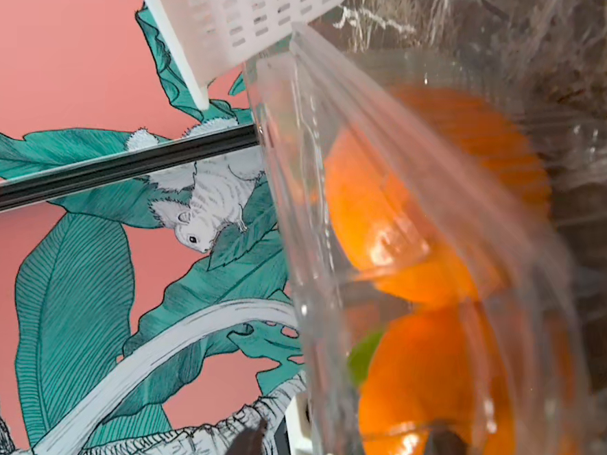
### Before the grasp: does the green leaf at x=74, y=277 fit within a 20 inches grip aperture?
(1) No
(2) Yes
2

